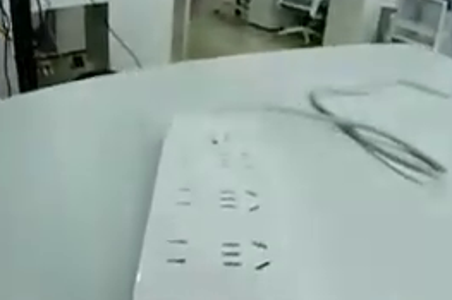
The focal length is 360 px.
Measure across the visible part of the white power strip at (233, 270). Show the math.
True size ≈ 7.0 cm
Endpoints: (138, 270), (294, 270)
Size in pixels = 294 - 138 = 156 px
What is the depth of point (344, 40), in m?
3.253
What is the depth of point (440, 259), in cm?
21.2
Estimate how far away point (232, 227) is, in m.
0.181
